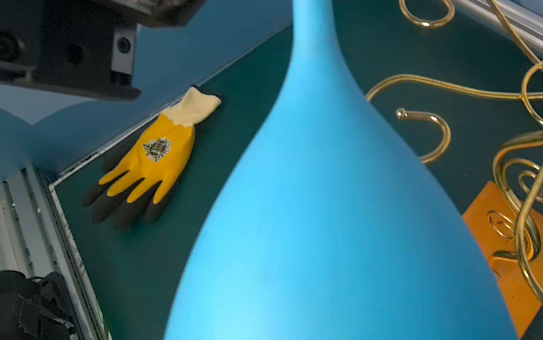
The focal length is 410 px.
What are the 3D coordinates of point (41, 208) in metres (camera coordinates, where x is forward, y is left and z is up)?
(0.722, 0.351, -0.052)

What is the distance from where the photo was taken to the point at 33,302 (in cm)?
51.9

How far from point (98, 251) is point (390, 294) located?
64.7cm

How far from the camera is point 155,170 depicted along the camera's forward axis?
66.8cm

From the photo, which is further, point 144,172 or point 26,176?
point 26,176

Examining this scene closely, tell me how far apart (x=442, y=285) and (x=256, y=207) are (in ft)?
0.12

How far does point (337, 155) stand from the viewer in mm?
79

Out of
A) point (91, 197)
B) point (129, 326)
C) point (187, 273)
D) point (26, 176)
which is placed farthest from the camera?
point (26, 176)

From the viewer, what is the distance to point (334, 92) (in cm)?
8.6

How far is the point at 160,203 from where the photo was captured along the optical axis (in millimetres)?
650

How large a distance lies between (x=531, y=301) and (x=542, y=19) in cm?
38.5

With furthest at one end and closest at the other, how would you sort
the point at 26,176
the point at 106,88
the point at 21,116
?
the point at 26,176, the point at 21,116, the point at 106,88

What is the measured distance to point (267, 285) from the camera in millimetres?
71

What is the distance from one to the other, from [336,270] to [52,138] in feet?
2.69

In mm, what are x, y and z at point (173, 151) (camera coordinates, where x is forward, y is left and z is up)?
(680, 147, 32)

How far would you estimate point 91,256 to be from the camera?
65.3 centimetres

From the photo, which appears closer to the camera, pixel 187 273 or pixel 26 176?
pixel 187 273

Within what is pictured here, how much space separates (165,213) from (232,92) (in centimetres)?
23.0

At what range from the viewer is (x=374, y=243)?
7.0cm

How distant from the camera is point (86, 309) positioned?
608 mm

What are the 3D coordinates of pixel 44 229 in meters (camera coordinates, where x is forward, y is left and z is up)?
(0.698, 0.334, -0.079)

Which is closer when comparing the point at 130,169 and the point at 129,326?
the point at 129,326

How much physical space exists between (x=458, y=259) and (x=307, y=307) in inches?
1.15
